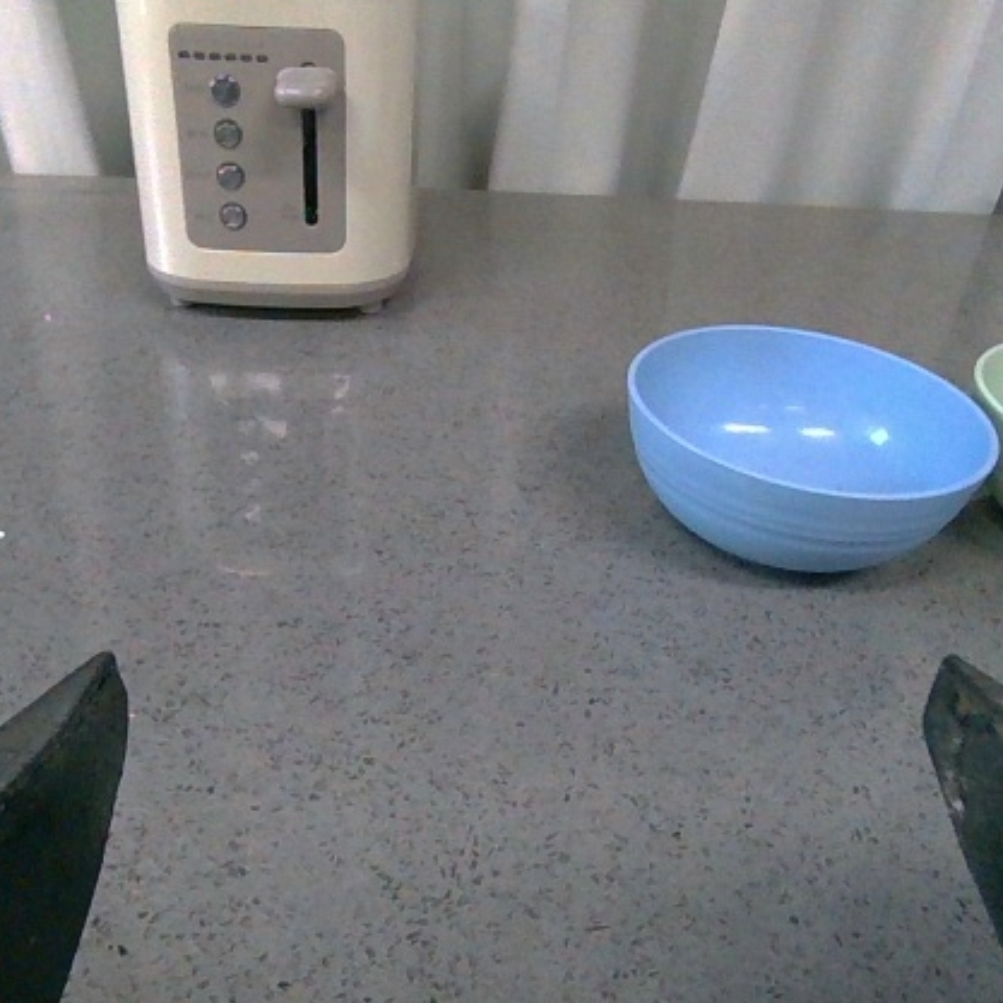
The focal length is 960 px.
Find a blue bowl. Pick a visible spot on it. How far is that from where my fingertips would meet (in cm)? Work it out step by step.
Where the fingertips would meet: pixel (511, 690), depth ≈ 10.2 cm
Blue bowl: pixel (809, 450), depth ≈ 40.8 cm
Forward = object depth − fingertip depth = 40.8 − 10.2 = 30.6 cm
Right of the fingertips ≈ 15.4 cm
Down from the fingertips ≈ -3.7 cm
Straight-line distance = √(forward² + right² + down²) = √(30.6² + 15.4² + (-3.7)²) = 34.5 cm
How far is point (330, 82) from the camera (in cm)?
45.8
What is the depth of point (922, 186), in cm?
77.2
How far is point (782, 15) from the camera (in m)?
0.701
